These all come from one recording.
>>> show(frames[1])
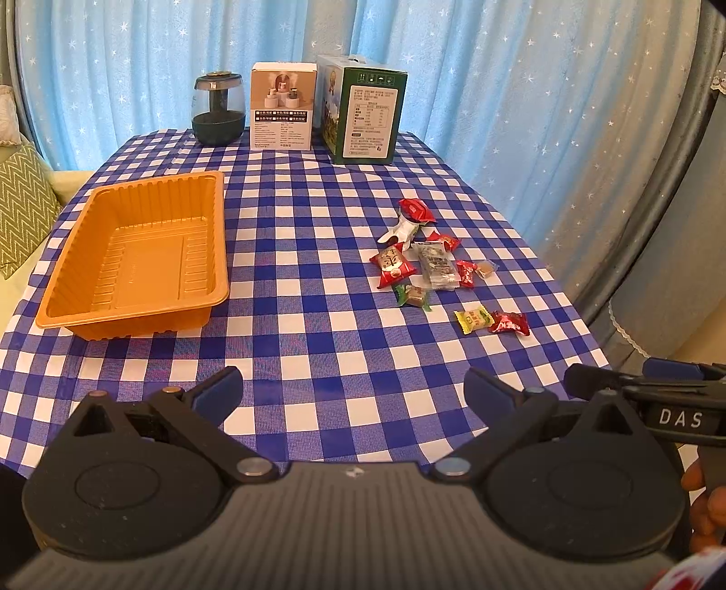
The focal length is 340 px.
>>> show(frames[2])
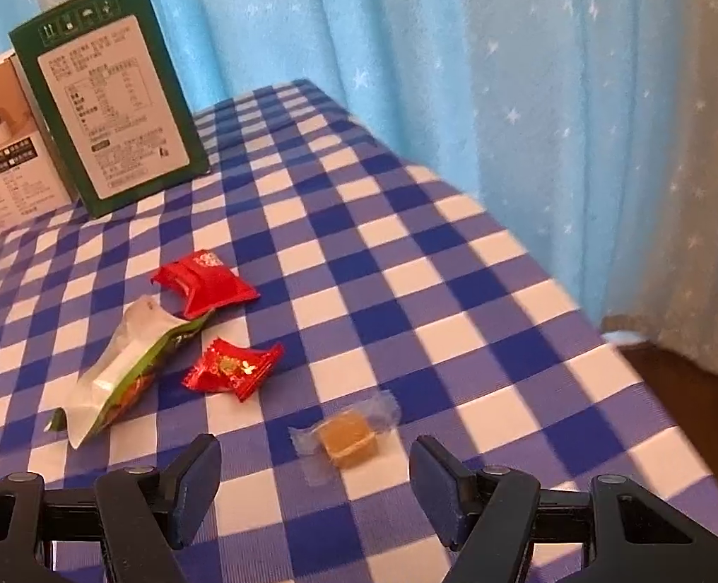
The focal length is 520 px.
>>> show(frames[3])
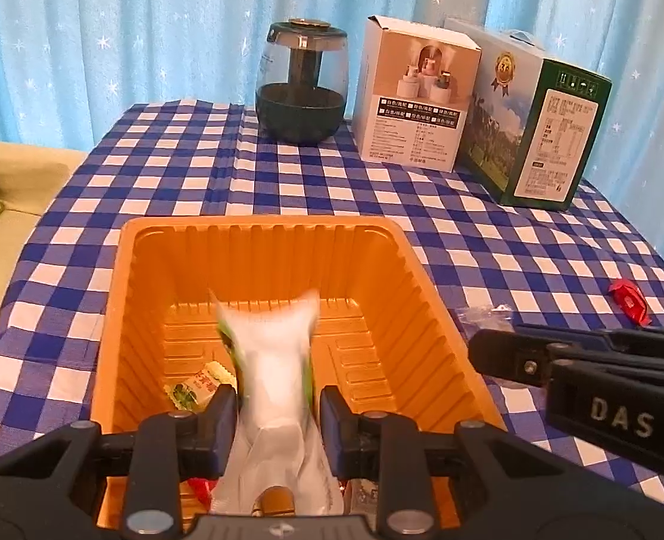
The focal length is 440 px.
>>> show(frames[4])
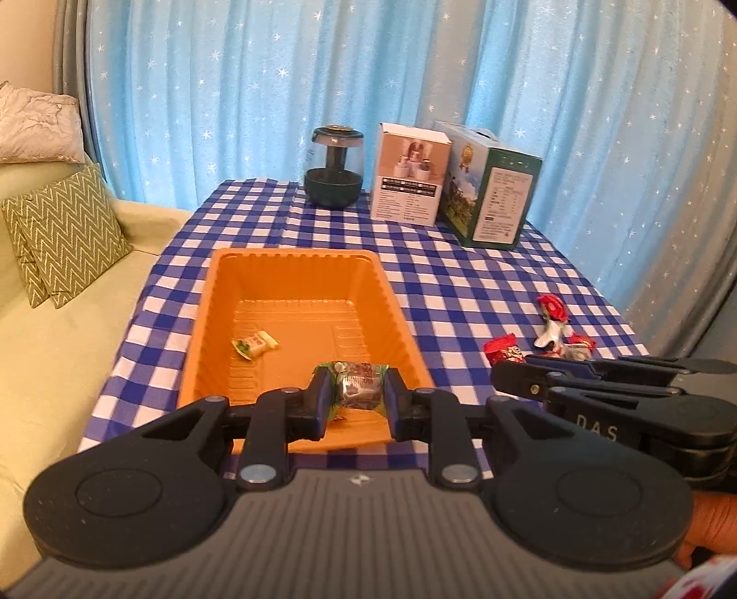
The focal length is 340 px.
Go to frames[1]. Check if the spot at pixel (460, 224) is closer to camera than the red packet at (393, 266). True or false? False
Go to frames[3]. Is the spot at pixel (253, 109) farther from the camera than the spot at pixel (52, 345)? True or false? True
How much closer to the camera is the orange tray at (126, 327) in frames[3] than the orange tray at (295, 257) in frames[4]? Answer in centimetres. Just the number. 19.4
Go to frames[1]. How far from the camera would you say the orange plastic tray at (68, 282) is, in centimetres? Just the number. 28.6
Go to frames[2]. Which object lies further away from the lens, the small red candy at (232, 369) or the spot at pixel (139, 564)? small red candy at (232, 369)
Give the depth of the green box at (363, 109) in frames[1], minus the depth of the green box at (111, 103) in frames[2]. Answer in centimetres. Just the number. 17.4
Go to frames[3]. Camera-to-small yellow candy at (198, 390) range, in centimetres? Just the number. 26.6
